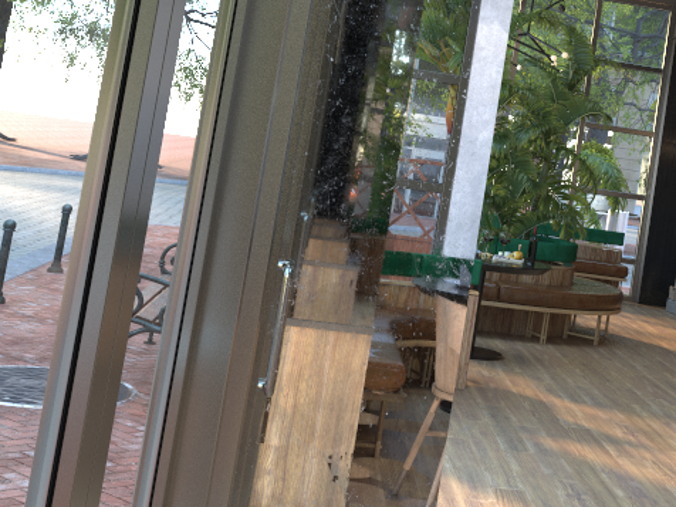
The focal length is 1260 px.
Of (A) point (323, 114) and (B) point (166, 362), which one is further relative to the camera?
(A) point (323, 114)

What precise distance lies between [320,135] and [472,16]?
0.37 meters

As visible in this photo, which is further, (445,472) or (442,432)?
(445,472)

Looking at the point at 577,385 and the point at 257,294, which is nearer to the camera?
the point at 257,294

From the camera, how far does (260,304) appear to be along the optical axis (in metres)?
2.39

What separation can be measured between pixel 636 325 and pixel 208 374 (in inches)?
474

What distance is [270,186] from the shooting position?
93.4 inches

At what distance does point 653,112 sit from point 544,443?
9283 mm

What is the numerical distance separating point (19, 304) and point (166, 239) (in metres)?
0.59

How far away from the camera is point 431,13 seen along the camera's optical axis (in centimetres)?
241

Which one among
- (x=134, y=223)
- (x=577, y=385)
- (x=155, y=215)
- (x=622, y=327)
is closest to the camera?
(x=134, y=223)

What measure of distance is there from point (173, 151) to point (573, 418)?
7036mm

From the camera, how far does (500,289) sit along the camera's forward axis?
10.9 m

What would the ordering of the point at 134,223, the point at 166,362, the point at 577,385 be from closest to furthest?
the point at 134,223 → the point at 166,362 → the point at 577,385

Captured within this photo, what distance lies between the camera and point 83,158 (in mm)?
793

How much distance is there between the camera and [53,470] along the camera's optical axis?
898 millimetres

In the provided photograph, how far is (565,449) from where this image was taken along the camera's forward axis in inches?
279

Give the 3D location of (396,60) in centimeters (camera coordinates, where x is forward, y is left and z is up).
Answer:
(242, -11, 37)

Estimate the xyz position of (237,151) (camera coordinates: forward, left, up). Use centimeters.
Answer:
(164, 12, 13)

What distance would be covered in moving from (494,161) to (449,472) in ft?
19.8

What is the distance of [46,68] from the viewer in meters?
0.66

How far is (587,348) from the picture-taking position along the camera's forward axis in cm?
1109

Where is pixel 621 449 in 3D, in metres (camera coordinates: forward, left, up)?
(7.24, -1.61, -1.12)
